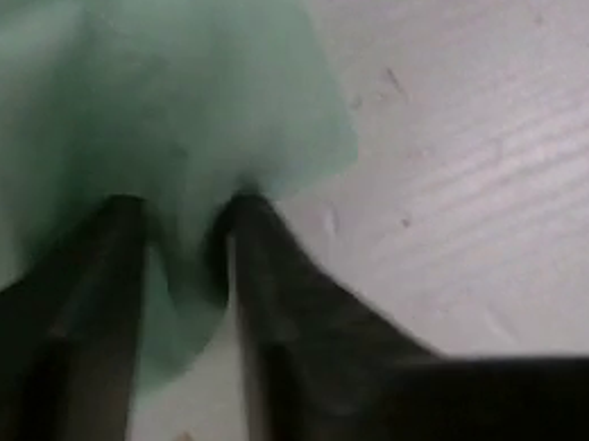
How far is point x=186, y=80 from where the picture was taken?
The camera is 5.3 inches from point x=186, y=80.
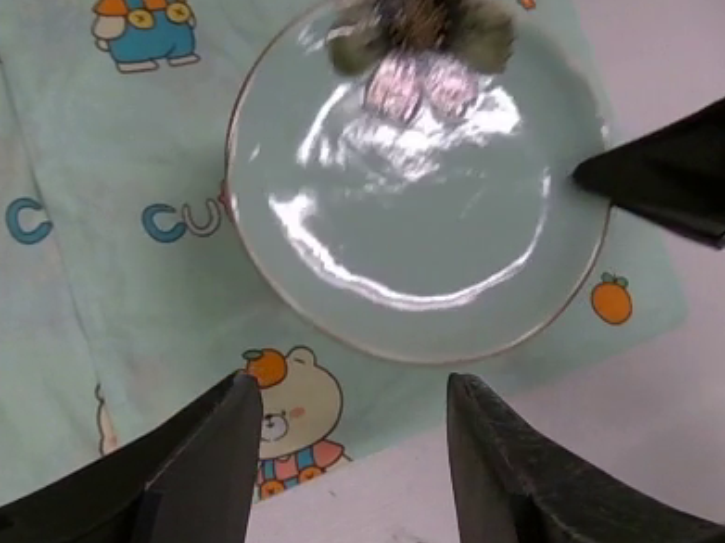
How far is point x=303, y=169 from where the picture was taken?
The camera is 14.3 inches from point x=303, y=169.
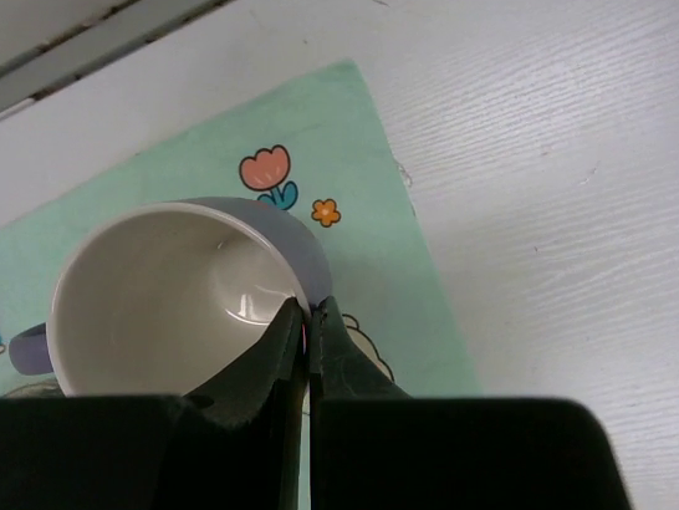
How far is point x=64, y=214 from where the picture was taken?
The camera is 12.9 inches from point x=64, y=214.
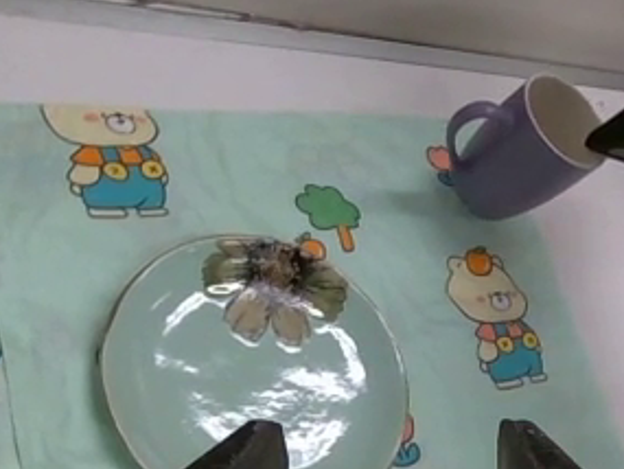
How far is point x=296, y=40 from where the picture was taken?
The camera is 28.5 inches from point x=296, y=40.
